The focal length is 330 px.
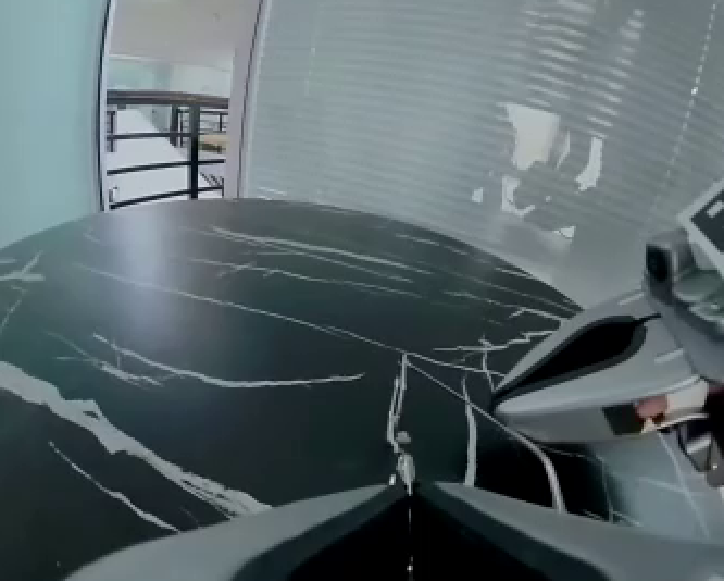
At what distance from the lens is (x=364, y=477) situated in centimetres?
15.2

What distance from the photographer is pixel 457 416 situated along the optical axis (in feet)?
0.649

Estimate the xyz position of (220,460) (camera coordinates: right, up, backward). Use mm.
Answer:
(-74, -83, -150)

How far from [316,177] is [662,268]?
2.374 feet

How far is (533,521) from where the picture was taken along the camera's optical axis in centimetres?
6.2

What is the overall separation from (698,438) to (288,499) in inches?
8.13

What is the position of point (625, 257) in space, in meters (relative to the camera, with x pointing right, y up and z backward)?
(0.493, 0.076, -0.506)

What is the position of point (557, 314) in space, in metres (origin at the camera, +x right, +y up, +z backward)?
(0.247, -0.026, -0.370)

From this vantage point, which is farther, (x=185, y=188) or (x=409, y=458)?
(x=185, y=188)

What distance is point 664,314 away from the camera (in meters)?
0.119

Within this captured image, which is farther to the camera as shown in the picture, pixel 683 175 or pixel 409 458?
pixel 683 175

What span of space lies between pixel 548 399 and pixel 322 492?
11.9 cm

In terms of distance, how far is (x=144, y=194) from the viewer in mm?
1761

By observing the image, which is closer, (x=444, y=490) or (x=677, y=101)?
(x=444, y=490)

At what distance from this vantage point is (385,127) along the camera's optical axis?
649 mm

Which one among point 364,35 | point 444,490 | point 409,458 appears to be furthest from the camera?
point 364,35

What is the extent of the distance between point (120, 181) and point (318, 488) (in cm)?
215.0

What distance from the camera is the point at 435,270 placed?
0.424 meters

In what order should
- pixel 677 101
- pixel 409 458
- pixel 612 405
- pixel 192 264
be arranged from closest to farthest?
1. pixel 612 405
2. pixel 409 458
3. pixel 192 264
4. pixel 677 101

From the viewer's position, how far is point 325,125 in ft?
2.314

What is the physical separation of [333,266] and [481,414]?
0.240 m

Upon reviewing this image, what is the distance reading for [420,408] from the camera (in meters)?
0.202

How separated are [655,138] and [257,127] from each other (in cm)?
85.3
